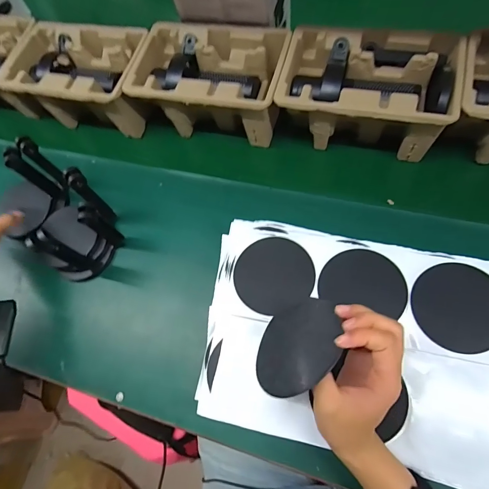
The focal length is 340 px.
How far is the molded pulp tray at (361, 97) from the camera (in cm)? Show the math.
Edges: (274, 95), (461, 95)
Real span ≈ 26.6 cm
Span in the image = 461 - 274 = 187 px
Depth = focal length × real span / span in the image = 340 × 26.6 / 187 = 48.4 cm
